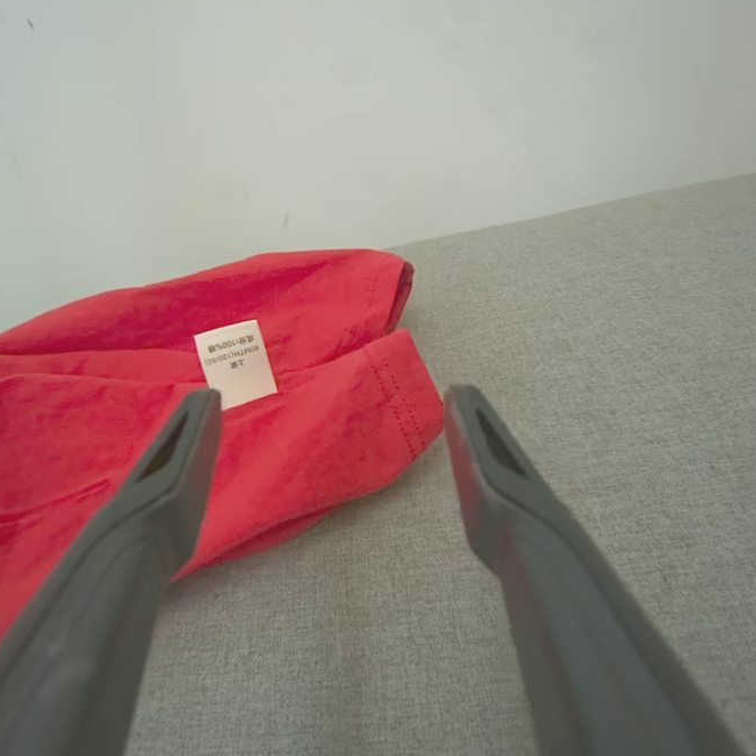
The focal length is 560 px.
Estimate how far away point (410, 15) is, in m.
0.520
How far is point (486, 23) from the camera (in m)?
0.521
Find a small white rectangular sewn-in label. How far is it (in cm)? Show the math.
Location: (228, 347)
Edges: (224, 327), (247, 402)
Span in pixels = sqrt((247 - 224)**2 + (402 - 327)**2) = 78 px
True span ~ 3.4 cm
Depth = focal length * true span / span in pixels = 560 * 3.4 / 78 = 24.4 cm
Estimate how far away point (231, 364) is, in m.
0.241
